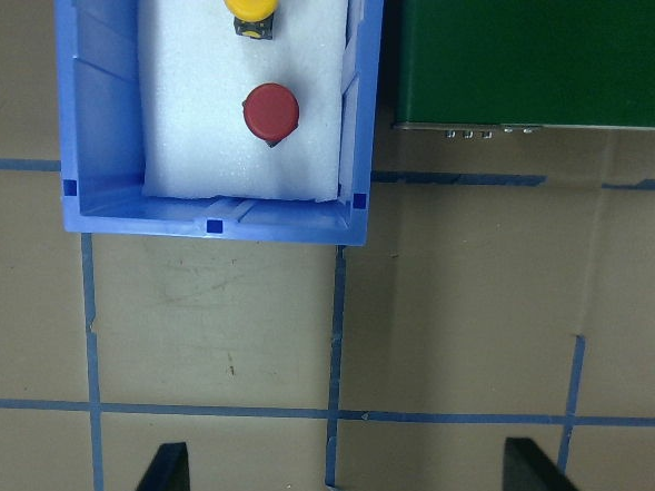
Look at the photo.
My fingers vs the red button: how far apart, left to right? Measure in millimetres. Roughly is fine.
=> Left 35 mm.
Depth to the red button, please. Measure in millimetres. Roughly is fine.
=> ~352 mm.
